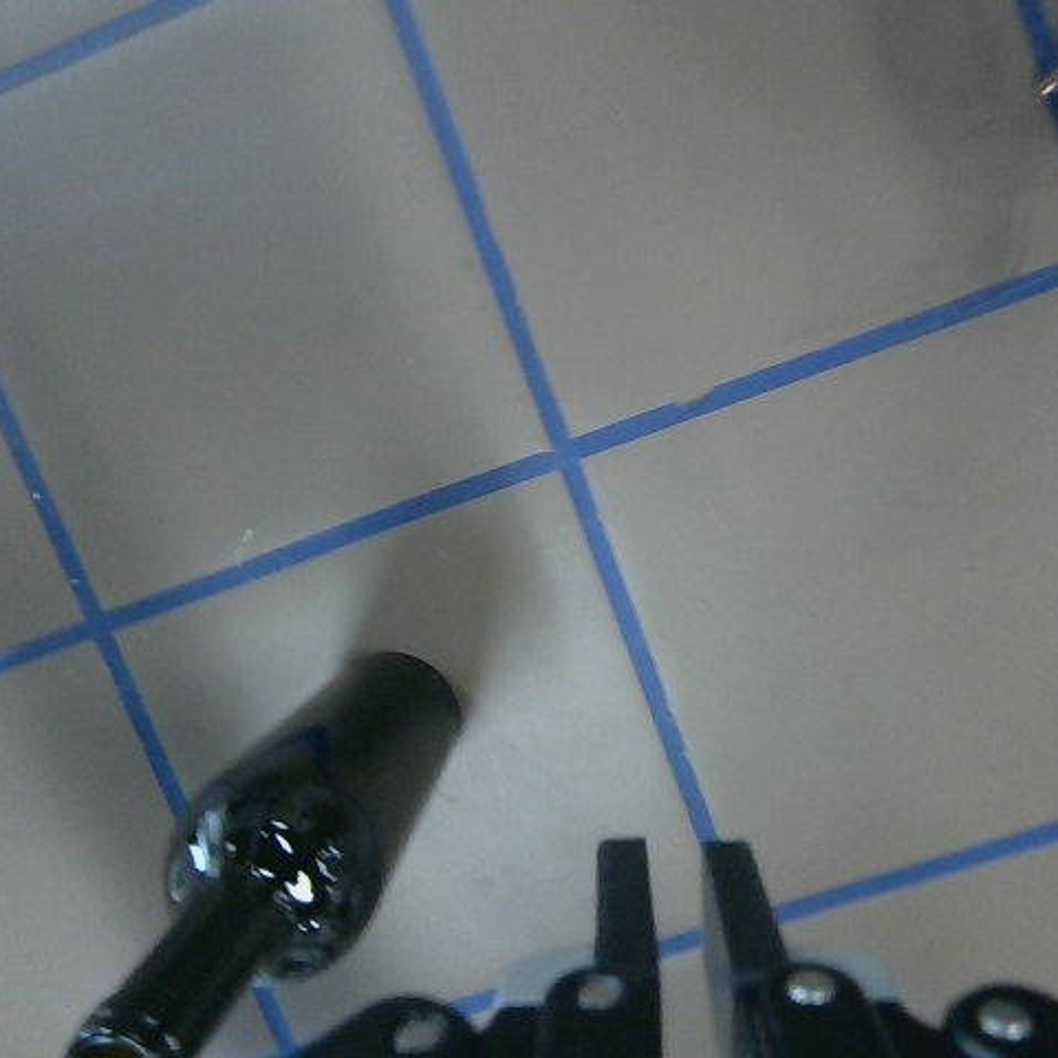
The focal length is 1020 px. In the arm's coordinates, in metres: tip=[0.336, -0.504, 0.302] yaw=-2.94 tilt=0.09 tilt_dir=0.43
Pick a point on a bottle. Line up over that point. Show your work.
Bottle: pixel (289, 843)
Going straight down, the gripper lands at: (685, 580)
Offset right in the picture ≈ -0.122 m
Offset up in the picture ≈ -0.055 m
Picture right, in the arm's axes = (cos(yaw), sin(yaw)) = (cos(-2.94), sin(-2.94)) = (-0.980, -0.200)
Picture up, in the arm's axes = (-sin(yaw), cos(yaw)) = (0.200, -0.980)
Move = offset right · picture right + offset up · picture up = -0.122 · (-0.980, -0.200) + (-0.055) · (0.200, -0.980) = (0.109, 0.078) m
Target = tip + move = (0.336, -0.504) + (0.109, 0.078) = (0.445, -0.426) m
Length of the move = √(0.109² + 0.078²) = 0.134 m
Lined up before the move (within 0.02 m)? 0.134 ≥ 0.02, so no
